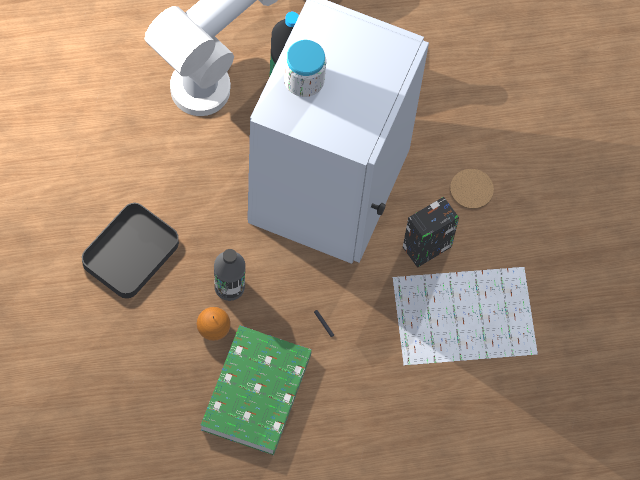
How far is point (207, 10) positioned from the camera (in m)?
4.584

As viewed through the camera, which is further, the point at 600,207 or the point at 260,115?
the point at 600,207

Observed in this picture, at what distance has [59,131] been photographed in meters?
4.793

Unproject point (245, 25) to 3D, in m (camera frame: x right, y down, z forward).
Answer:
(-0.174, -0.502, 4.926)

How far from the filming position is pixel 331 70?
432.0 cm

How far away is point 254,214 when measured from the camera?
4665 mm

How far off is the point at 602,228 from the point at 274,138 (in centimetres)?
88.2

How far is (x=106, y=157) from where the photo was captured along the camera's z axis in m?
4.771

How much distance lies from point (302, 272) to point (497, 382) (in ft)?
1.627

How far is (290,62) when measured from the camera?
4208mm

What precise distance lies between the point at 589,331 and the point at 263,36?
1.030 meters

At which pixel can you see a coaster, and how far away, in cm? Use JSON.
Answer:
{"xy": [472, 188], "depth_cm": 477.4}

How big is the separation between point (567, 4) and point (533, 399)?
1.001m

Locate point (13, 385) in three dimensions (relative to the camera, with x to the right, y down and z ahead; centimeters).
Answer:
(-66.1, 31.4, 453.9)

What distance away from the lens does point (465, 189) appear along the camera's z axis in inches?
187.87

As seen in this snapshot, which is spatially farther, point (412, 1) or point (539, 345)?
point (412, 1)

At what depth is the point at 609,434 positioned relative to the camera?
14.931 ft
